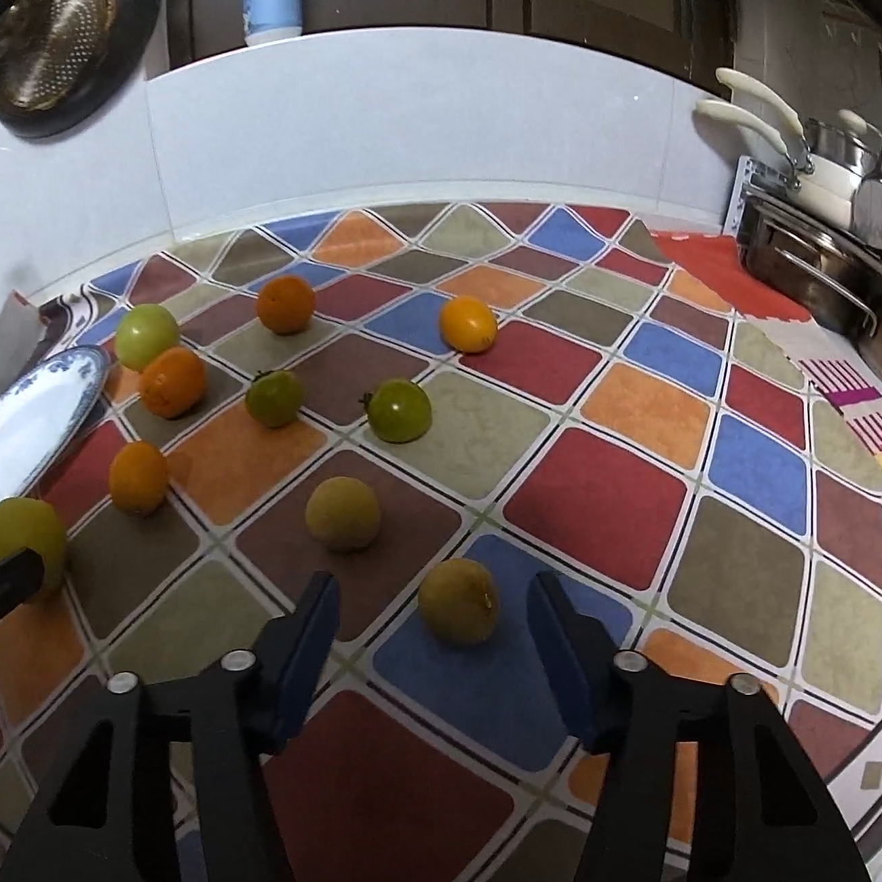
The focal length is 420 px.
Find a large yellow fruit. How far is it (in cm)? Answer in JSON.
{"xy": [459, 598], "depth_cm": 12.1}
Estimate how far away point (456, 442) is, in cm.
19.3
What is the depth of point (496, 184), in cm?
38.0
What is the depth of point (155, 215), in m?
0.314
